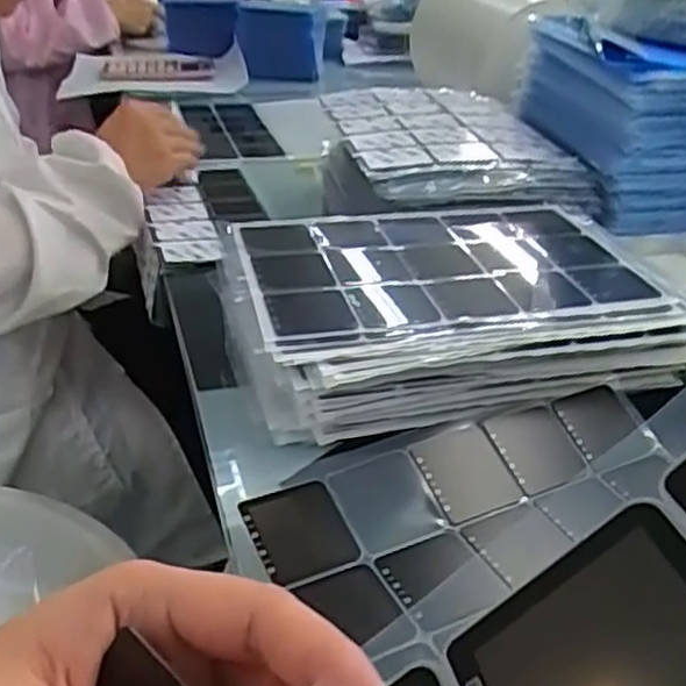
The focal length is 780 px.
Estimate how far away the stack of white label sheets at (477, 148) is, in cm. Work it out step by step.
Opposite edges: (343, 163), (585, 165)
Actual span ≈ 23.5 cm
Span in pixels = √((585 − 343)² + (165 − 163)²) = 242 px
Depth = focal length × actual span ÷ span in pixels = 780 × 23.5 ÷ 242 = 75.7 cm
